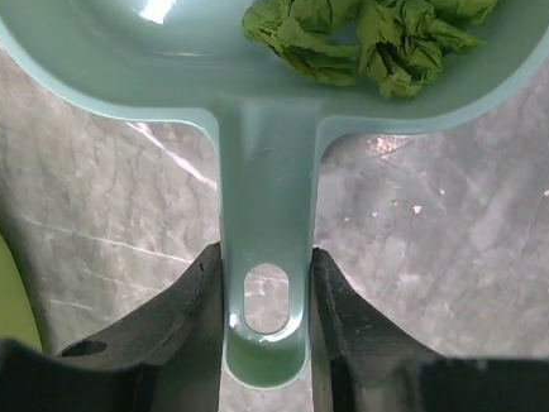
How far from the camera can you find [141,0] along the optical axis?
0.475 feet

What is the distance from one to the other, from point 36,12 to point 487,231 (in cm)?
16.1

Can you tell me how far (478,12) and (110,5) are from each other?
0.103 metres

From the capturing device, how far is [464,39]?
12.6 centimetres

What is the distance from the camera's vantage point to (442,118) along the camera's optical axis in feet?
0.392

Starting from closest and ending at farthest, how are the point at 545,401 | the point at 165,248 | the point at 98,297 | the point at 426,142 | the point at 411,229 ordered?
the point at 545,401
the point at 426,142
the point at 411,229
the point at 165,248
the point at 98,297

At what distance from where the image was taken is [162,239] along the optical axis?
207 millimetres

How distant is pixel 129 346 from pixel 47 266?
0.548ft

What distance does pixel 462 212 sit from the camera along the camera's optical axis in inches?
6.97

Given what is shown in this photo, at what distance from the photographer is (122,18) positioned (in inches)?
5.78

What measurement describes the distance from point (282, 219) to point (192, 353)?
0.053 metres

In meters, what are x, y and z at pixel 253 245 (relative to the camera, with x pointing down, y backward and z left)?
(0.011, -0.136, 0.006)

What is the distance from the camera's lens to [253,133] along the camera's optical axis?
128 millimetres

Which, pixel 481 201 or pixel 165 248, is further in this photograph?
pixel 165 248

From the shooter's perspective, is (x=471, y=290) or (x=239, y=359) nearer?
(x=239, y=359)

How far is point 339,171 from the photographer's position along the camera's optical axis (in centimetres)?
17.5

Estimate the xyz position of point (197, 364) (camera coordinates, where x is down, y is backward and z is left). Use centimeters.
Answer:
(3.0, -9.4, 1.4)

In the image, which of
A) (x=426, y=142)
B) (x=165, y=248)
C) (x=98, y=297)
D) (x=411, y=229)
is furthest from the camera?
(x=98, y=297)

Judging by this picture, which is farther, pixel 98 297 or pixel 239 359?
pixel 98 297

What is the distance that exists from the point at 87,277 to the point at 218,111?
0.450ft

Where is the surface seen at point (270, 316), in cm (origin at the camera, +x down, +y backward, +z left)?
(4.5, -20.3, 0.2)

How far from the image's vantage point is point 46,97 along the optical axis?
0.579 ft

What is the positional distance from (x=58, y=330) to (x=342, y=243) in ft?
0.513
